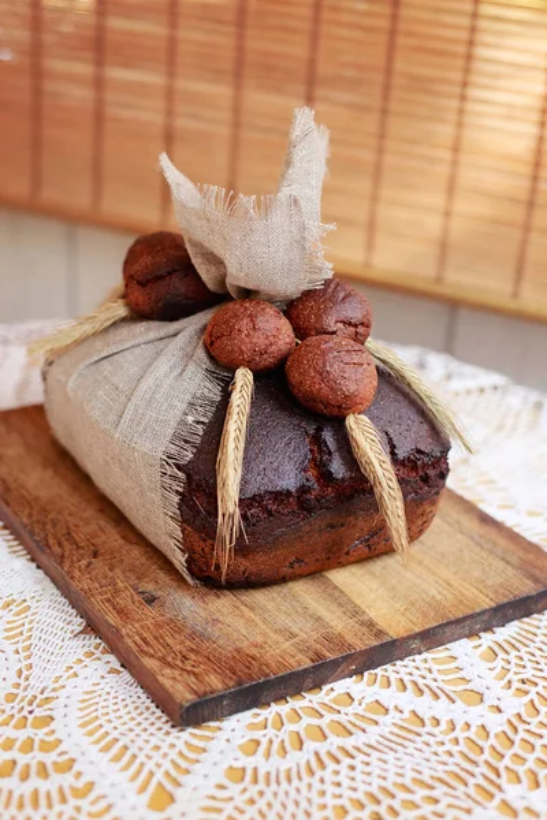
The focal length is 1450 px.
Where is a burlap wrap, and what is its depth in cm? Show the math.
Pixel: (168, 362)
Edge pixels: (99, 485), (312, 112)
Apparent size = √((312 - 99)² + (485 - 112)²) = 430 px
True size ≈ 19.5 cm
Distance = focal length · true size / apparent size = 1450 · 19.5 / 430 = 65.8 cm
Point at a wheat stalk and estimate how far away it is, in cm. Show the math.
Pixel: (233, 469)
Edge pixels: (222, 581), (241, 368)
Apparent size = √((241 - 222)² + (581 - 368)²) = 214 px
True size ≈ 9.1 cm
Distance = focal length · true size / apparent size = 1450 · 9.1 / 214 = 61.7 cm
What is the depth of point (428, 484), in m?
0.667
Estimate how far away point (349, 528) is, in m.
0.656
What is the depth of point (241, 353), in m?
0.640
